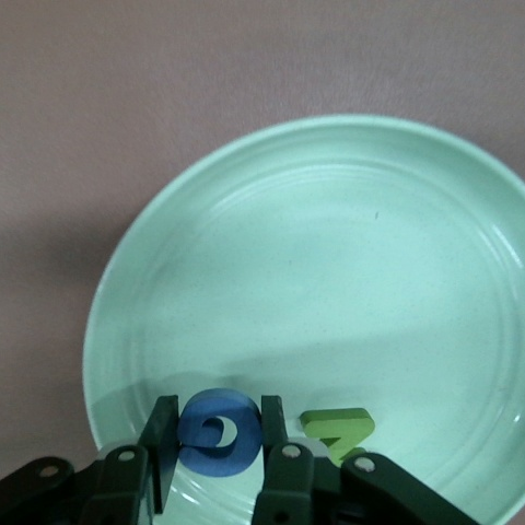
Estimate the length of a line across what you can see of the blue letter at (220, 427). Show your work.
True size ≈ 3.1 cm
Edges: (220, 388), (220, 477)
Size in the image = 477 − 388 = 89 px
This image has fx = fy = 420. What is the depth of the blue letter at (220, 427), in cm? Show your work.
Distance = focal length × true size / size in the image = 420 × 3.1 / 89 = 14.6 cm
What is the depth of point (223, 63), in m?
0.167
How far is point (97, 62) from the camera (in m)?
0.165
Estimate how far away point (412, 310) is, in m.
0.182
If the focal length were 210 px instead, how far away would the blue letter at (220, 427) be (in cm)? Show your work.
Distance = focal length × true size / size in the image = 210 × 3.1 / 89 = 7.3 cm
